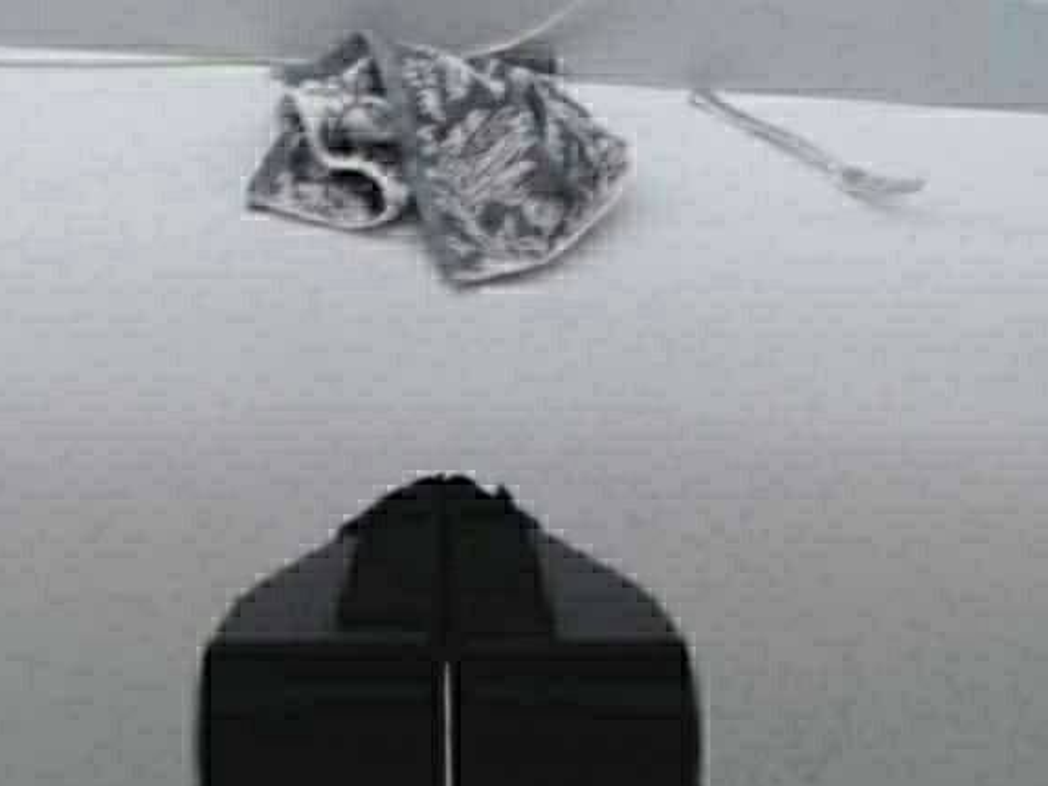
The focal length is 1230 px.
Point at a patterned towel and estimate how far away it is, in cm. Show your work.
Location: (507, 169)
Edges: (279, 109), (615, 196)
Size in the image = sqrt((615 - 279)**2 + (196 - 109)**2) = 347 px
Actual size ~ 22.0 cm
Depth = focal length * actual size / size in the image = 1230 * 22.0 / 347 = 78.0 cm
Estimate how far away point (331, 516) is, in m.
0.616
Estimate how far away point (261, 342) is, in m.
0.682
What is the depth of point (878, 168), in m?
0.851
